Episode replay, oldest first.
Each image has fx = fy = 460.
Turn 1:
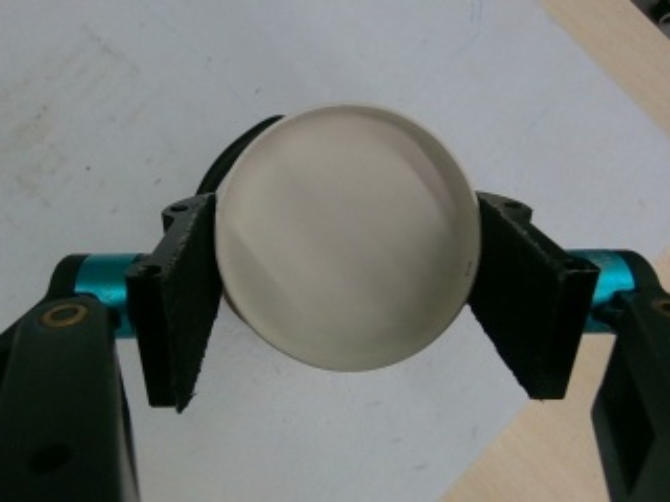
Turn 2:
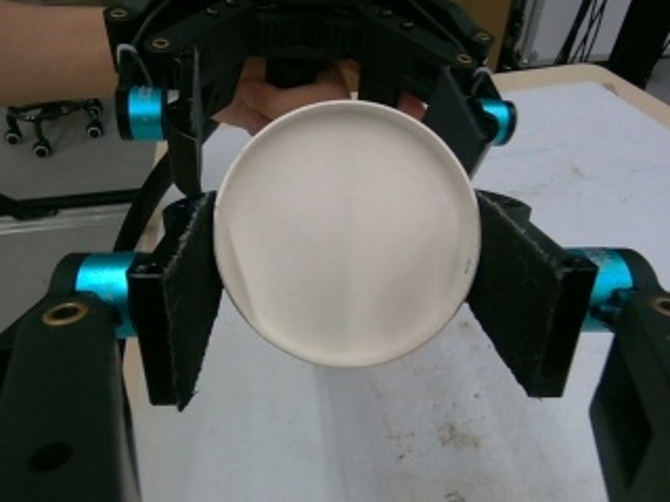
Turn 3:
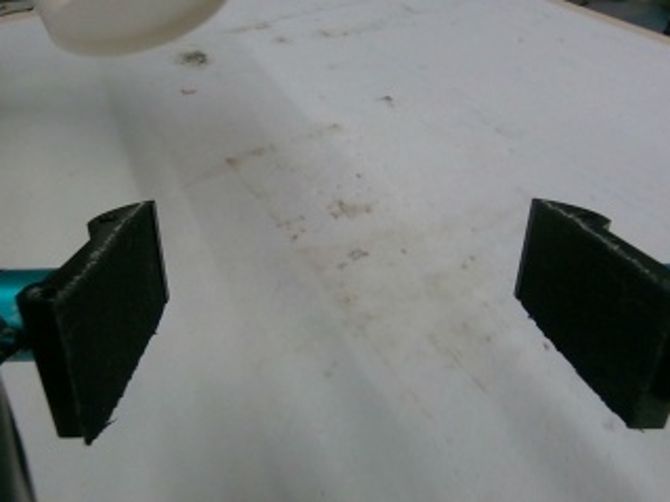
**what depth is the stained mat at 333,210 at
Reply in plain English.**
The range from the camera to the stained mat at 333,210 is 22.8 centimeters.

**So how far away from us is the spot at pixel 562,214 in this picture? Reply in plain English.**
The depth of the spot at pixel 562,214 is 9.2 centimeters.

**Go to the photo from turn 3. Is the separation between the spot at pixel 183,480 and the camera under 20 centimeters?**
yes

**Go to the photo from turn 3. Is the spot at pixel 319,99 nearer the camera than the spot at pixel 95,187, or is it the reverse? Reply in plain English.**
Measured from the camera, the closer of the spot at pixel 319,99 and the spot at pixel 95,187 is the spot at pixel 95,187.

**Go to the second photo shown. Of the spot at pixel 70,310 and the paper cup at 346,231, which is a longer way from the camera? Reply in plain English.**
Comparing the paper cup at 346,231 and the spot at pixel 70,310, the more distant object is the paper cup at 346,231.

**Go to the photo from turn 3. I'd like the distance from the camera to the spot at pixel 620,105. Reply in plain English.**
The z-distance from the camera to the spot at pixel 620,105 is 30.6 centimeters.

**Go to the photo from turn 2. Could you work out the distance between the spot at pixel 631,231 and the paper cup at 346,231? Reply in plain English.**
The paper cup at 346,231 lies at a distance from the spot at pixel 631,231 of about 35.0 centimeters.

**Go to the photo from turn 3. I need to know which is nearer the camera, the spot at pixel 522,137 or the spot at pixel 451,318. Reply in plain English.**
Between the spot at pixel 451,318 and the spot at pixel 522,137, the nearer to the camera turns out to be the spot at pixel 451,318.

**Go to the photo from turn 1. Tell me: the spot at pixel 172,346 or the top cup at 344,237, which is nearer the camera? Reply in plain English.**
Comparing the spot at pixel 172,346 with the top cup at 344,237, the nearer to the camera is the spot at pixel 172,346.

